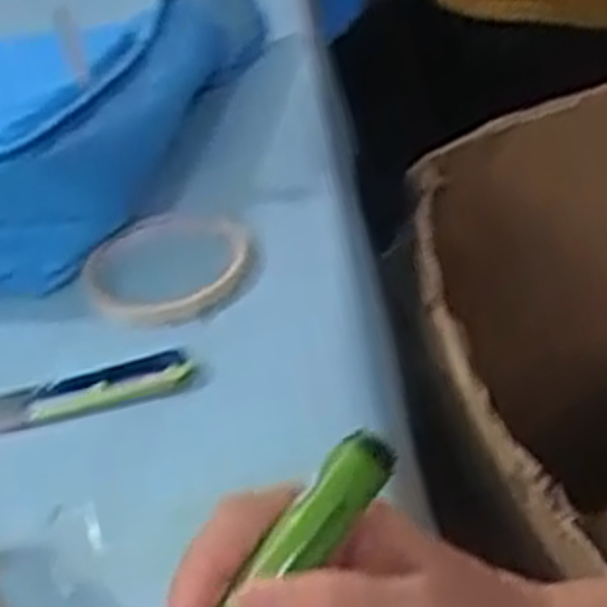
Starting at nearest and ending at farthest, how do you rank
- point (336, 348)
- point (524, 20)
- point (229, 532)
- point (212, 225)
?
point (229, 532)
point (336, 348)
point (212, 225)
point (524, 20)

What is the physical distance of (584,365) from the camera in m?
0.897

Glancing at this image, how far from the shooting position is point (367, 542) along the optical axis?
37.9cm

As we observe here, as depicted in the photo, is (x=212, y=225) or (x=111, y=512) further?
(x=212, y=225)

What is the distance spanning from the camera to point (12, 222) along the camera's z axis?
622mm

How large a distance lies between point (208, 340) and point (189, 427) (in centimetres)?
5.2

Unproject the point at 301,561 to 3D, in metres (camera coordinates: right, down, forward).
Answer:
(-0.001, 0.079, 0.359)

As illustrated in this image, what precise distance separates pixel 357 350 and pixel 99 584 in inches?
7.47

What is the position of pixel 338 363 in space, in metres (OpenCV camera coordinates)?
(0.017, 0.030, 0.598)

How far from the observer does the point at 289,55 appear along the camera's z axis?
83.0cm

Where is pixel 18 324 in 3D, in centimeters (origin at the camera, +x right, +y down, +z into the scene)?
(-15.3, 1.1, 63.1)

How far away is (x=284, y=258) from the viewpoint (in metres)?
0.641

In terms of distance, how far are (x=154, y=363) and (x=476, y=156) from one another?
29.4 centimetres

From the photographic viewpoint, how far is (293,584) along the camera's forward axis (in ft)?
1.144

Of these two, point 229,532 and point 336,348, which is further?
point 336,348

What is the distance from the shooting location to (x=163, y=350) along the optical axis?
573 millimetres

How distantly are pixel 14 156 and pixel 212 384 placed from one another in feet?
0.505

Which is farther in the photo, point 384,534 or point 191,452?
point 191,452

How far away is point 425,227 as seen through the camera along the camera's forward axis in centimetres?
67.7

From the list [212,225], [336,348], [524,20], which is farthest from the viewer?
[524,20]

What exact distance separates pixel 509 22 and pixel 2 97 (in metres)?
0.485

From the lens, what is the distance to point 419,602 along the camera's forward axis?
0.360m

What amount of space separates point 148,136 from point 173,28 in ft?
0.315
